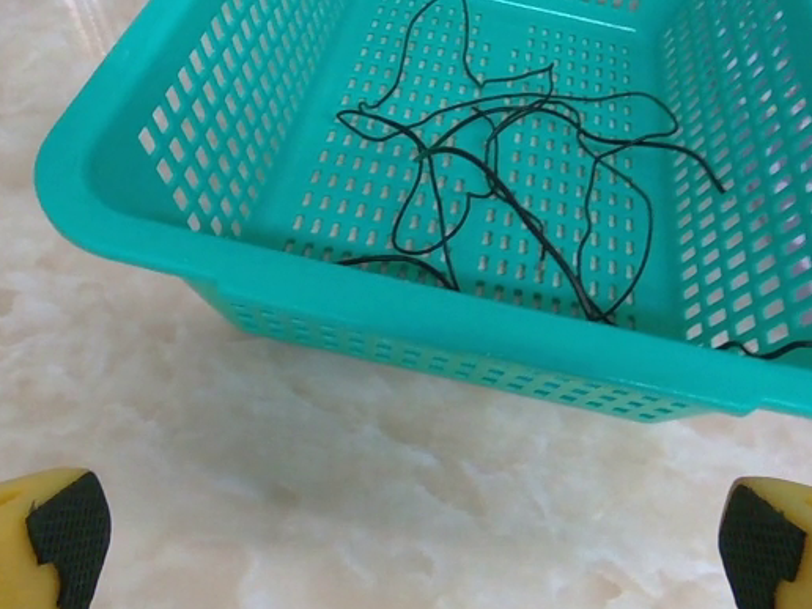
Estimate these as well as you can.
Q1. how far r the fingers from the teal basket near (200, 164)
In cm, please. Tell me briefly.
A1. The teal basket near (200, 164) sits 17.8 cm from the gripper's fingertips.

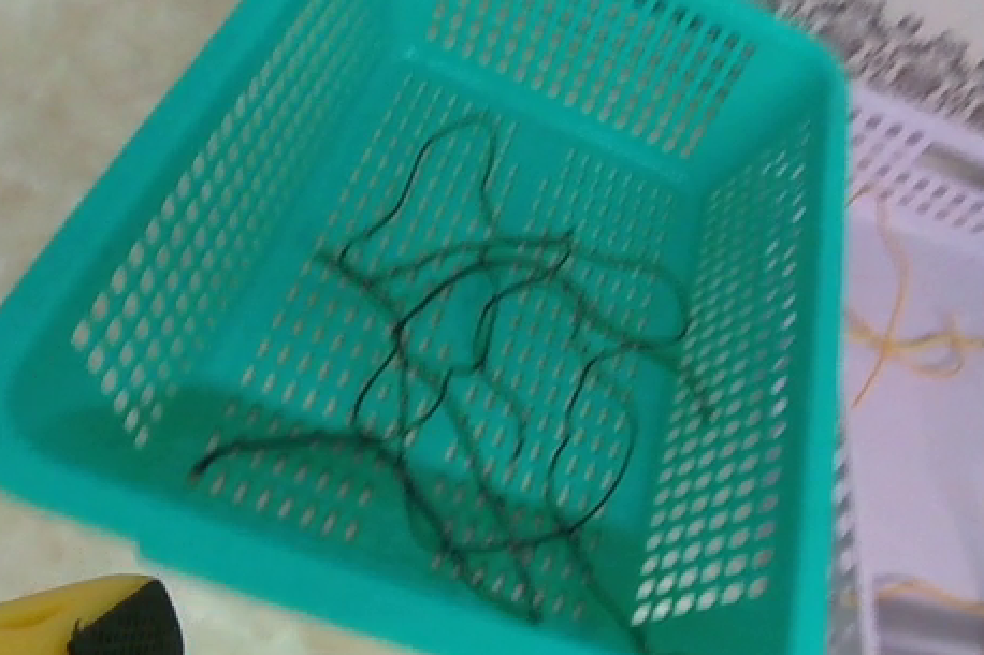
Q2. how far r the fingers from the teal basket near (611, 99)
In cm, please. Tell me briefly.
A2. The teal basket near (611, 99) sits 41.5 cm from the gripper's fingertips.

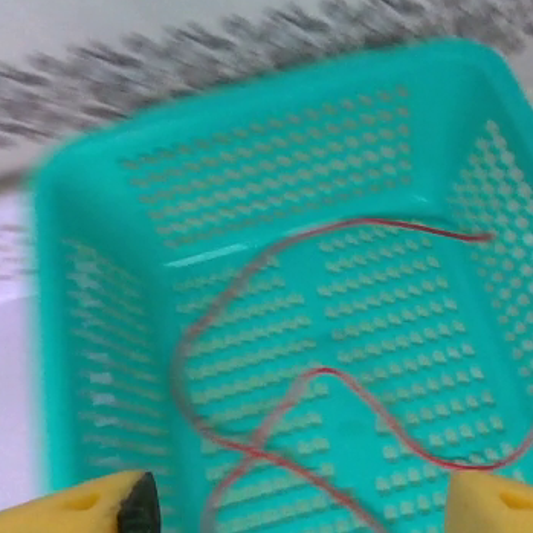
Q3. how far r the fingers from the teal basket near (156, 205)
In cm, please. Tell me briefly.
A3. The teal basket near (156, 205) sits 29.1 cm from the gripper's fingertips.

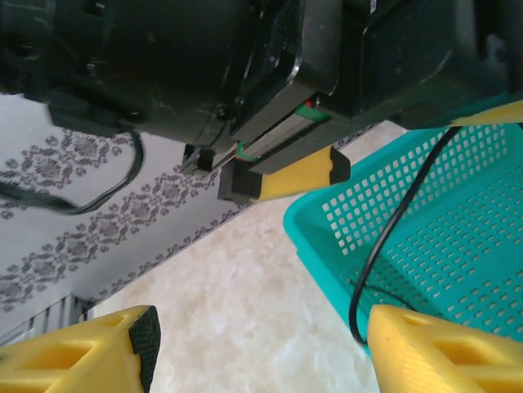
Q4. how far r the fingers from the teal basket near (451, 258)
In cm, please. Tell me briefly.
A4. The teal basket near (451, 258) sits 32.9 cm from the gripper's fingertips.

